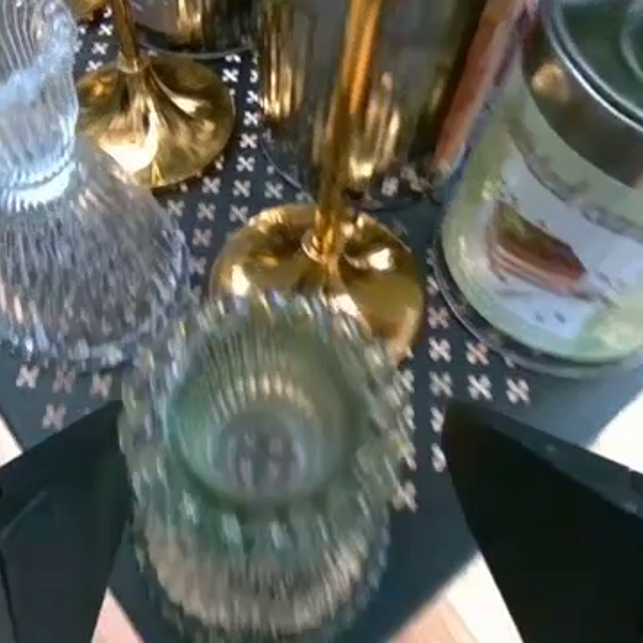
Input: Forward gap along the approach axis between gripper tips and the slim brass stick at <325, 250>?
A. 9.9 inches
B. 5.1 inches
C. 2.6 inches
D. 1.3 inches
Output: C
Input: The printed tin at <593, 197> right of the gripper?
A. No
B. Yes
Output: B
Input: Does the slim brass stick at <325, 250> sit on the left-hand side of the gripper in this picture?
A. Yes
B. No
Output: B
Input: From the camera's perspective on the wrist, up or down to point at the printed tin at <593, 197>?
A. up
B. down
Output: A
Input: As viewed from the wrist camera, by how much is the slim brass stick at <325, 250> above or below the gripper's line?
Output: Up by 0.7 inches
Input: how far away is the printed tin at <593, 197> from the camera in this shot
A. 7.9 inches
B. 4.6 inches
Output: B
